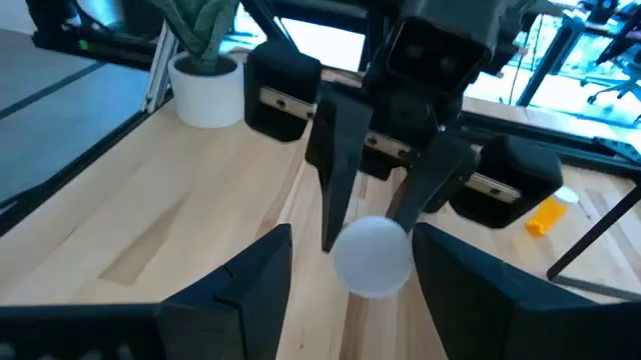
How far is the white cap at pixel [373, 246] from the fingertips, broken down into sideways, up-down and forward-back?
Right 0.4 cm, down 0.1 cm, back 0.5 cm.
